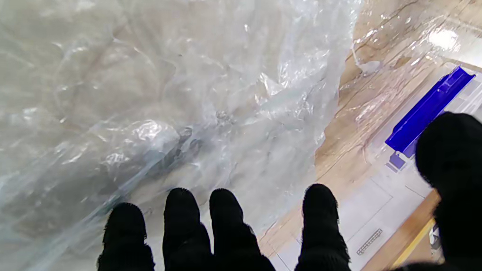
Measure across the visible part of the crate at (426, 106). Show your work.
Actual size: about 16.2 cm
Opposite edges: (391, 147), (463, 70)
Size in pixels = sqrt((463 - 391)^2 + (147 - 70)^2) = 105 px
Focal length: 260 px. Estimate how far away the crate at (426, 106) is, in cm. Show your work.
Depth = focal length * actual size / size in pixels = 260 * 16.2 / 105 = 40.1 cm
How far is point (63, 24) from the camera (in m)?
0.09
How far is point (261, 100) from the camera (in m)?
0.15
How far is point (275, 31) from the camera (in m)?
0.13
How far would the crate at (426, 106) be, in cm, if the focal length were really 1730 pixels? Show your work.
Depth = focal length * actual size / size in pixels = 1730 * 16.2 / 105 = 266.9 cm
